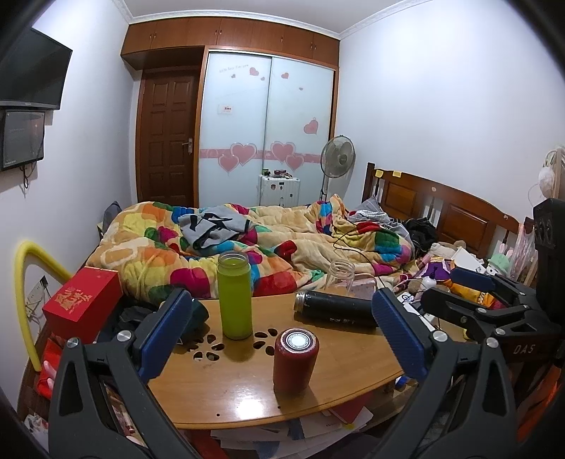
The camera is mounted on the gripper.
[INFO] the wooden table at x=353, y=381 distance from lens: 31.1 centimetres
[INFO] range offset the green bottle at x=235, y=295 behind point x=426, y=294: 23.6 centimetres
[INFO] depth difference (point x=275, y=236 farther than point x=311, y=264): 13.6 centimetres
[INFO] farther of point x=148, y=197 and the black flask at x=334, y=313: Point x=148, y=197
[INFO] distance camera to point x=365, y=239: 99.7 centimetres
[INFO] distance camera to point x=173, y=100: 218.9 centimetres
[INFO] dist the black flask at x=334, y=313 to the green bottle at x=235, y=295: 22.8 centimetres
